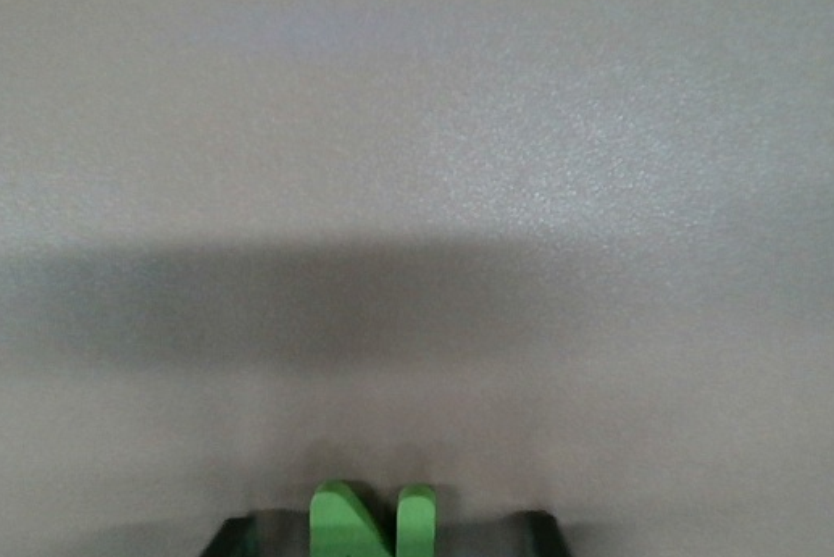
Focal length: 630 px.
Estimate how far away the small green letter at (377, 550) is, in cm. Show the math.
True size ~ 2.9 cm
Endpoints: (310, 548), (432, 553)
Size in the image = sqrt((432 - 310)**2 + (553 - 548)**2) = 122 px
Distance = focal length * true size / size in the image = 630 * 2.9 / 122 = 15.0 cm
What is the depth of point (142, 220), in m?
0.143
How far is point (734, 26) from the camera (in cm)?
13.5
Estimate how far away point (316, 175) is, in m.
0.141
